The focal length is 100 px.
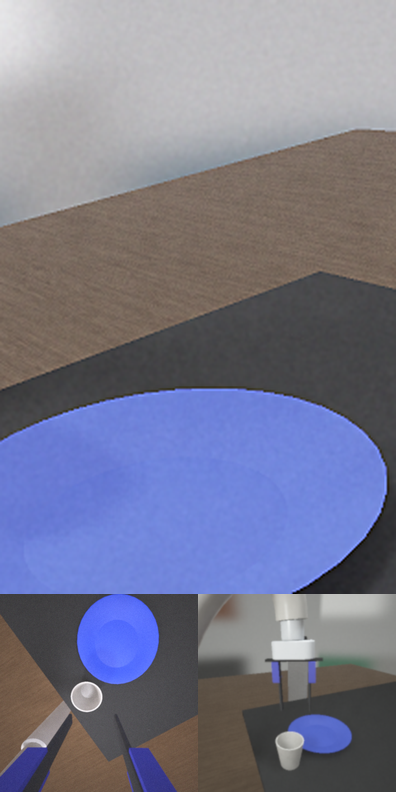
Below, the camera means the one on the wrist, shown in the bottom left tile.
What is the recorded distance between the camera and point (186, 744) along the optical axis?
1.526 metres

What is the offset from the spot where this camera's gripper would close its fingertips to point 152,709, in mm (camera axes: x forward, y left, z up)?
(204, -201, -18)

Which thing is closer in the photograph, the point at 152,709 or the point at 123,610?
the point at 123,610

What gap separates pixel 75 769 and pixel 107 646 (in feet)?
6.036

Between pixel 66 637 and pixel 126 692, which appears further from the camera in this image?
pixel 126 692

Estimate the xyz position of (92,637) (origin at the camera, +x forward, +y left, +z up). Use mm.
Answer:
(289, 19, 161)

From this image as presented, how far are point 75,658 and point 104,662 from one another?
8.9 cm

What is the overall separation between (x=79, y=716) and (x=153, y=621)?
0.359 meters

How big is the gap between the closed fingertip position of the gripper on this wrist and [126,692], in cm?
21.4

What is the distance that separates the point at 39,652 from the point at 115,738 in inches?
15.28

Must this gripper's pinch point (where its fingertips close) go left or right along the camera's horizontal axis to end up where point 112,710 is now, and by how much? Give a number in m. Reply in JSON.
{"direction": "right", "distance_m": 0.058}

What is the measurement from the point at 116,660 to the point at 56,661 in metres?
0.184

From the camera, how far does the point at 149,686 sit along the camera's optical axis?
0.339 meters

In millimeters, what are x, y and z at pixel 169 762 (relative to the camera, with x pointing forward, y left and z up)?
(1595, -1115, -1104)

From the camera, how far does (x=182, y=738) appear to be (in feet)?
4.923

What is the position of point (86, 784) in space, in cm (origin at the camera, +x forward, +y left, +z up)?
(161.8, 19.7, -146.8)

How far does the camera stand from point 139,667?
12.09 inches

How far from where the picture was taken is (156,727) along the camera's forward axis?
0.379m

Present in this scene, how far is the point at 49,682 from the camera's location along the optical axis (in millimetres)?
1214

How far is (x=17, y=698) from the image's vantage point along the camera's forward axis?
1.240m

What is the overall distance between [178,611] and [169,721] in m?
0.357

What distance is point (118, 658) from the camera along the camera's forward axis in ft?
1.016

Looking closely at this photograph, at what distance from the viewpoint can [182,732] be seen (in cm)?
147.3
